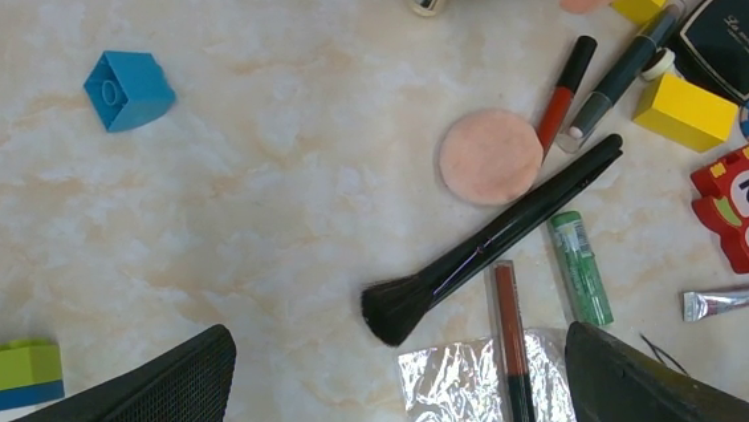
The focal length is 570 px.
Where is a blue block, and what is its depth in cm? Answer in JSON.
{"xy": [130, 93], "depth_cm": 30.1}
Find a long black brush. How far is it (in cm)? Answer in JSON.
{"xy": [399, 299], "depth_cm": 31.9}
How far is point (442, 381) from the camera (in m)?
0.330
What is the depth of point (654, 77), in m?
0.351
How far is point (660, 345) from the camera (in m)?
0.345
